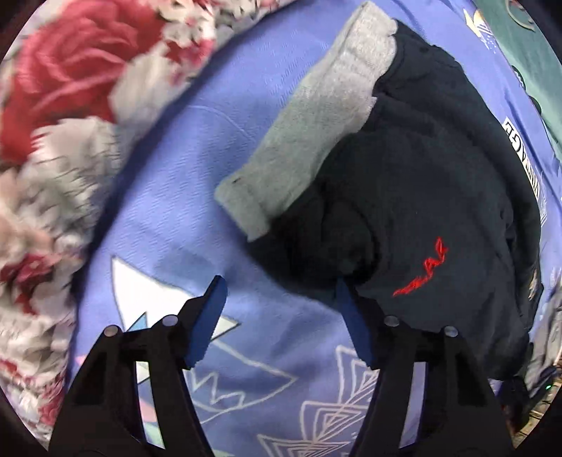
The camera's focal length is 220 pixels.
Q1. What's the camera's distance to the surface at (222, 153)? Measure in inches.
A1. 4.6 in

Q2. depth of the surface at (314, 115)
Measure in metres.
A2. 0.118 m

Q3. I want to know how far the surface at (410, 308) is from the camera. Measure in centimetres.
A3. 11.8 cm

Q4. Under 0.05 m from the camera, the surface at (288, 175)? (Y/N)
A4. N

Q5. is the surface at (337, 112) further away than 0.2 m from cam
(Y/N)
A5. N

